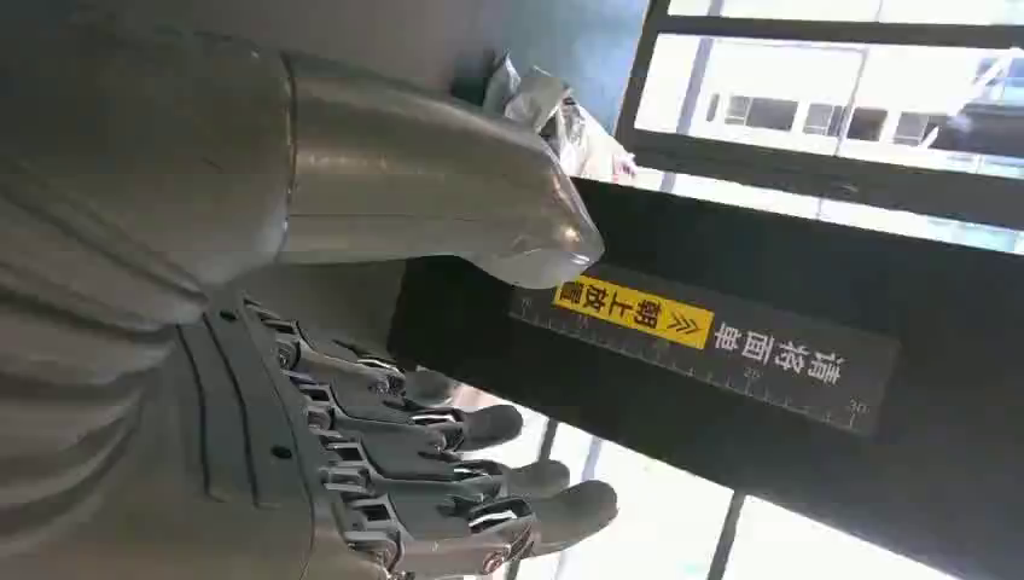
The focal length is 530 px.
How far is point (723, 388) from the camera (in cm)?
28.7
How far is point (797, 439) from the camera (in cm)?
26.6
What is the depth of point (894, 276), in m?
0.251
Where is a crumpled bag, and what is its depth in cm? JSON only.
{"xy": [548, 102], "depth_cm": 42.5}
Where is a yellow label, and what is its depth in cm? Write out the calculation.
Position in the image: (634, 308)
Edge pixels: (628, 328), (639, 290)
Size in the image = sqrt((639 - 628)**2 + (328 - 290)**2) = 40 px
Physical size ~ 2.3 cm
Depth = focal length * physical size / size in the image = 530 * 2.3 / 40 = 30.5 cm
